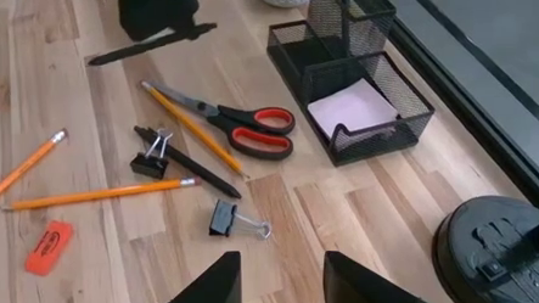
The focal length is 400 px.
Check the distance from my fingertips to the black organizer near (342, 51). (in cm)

39.6

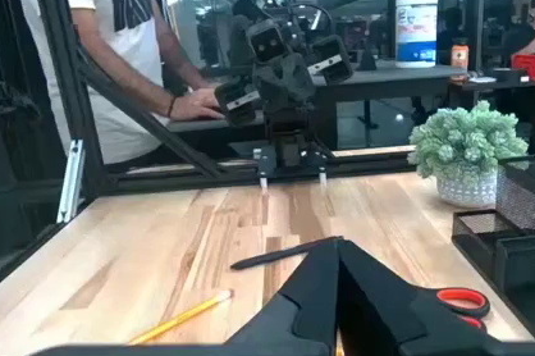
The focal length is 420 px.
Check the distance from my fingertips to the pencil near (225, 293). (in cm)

34.2

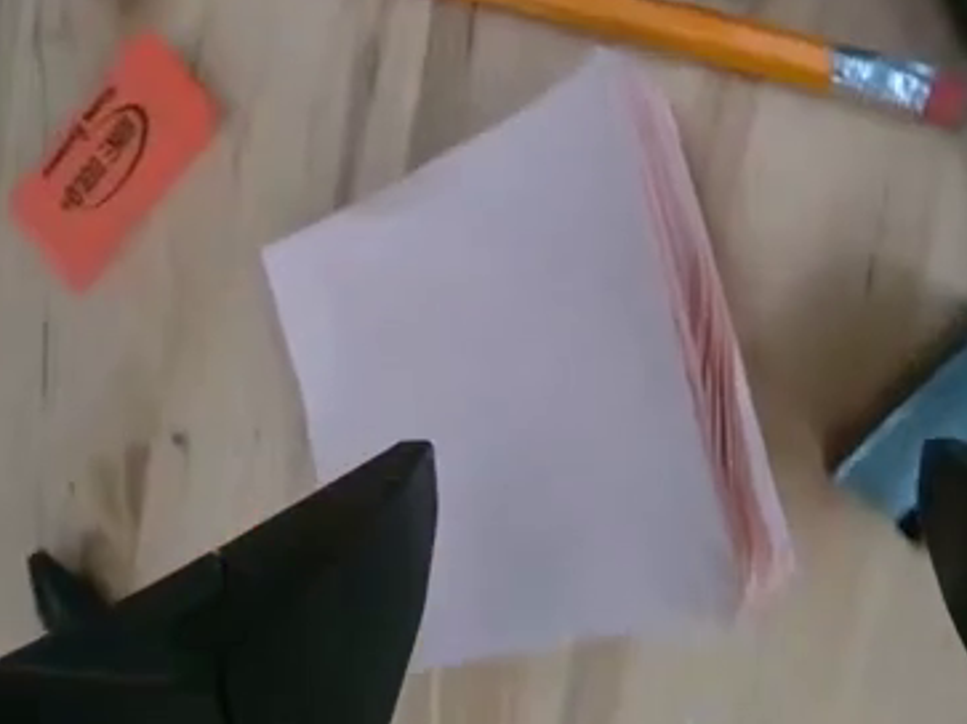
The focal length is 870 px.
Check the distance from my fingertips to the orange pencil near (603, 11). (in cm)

7.4

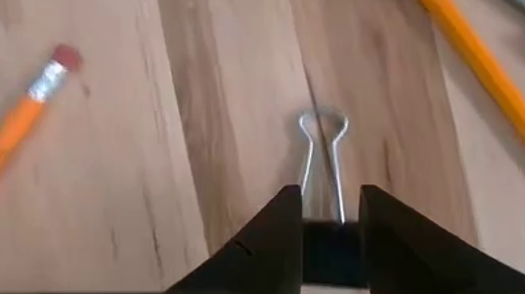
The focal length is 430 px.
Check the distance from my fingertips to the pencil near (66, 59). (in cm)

10.2

